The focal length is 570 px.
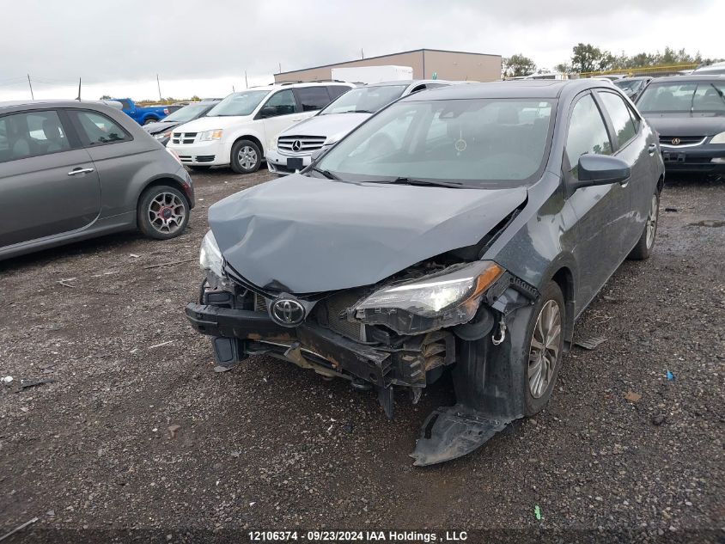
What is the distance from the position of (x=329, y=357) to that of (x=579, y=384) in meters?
1.67

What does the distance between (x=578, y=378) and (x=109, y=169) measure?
18.0ft

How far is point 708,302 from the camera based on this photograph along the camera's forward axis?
14.5 ft

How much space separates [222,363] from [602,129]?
10.1 feet

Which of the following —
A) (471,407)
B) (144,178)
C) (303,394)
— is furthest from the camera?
(144,178)

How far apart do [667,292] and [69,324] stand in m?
4.93

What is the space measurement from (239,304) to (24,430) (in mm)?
1489

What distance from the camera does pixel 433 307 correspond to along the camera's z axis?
2.36m

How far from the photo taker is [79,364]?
3926 mm

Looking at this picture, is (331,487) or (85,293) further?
(85,293)

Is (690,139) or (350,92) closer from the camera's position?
(690,139)

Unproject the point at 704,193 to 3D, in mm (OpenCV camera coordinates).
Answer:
(5084, -1161, 8434)

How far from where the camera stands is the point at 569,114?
3.57 metres

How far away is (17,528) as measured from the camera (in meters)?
2.48

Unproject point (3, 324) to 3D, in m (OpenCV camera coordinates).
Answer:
(-3.00, 0.44, 4.73)

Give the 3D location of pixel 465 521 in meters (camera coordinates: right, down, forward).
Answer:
(0.44, 1.06, 2.42)

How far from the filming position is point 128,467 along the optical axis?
286 centimetres

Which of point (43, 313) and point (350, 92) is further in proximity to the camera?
point (350, 92)

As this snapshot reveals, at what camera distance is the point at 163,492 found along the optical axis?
2667 mm

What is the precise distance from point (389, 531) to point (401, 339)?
0.80 metres

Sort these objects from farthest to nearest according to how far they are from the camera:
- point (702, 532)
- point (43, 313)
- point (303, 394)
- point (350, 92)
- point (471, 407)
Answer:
point (350, 92) > point (43, 313) > point (303, 394) > point (471, 407) > point (702, 532)

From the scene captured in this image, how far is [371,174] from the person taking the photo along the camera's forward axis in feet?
12.1

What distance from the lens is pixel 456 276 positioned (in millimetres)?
2450
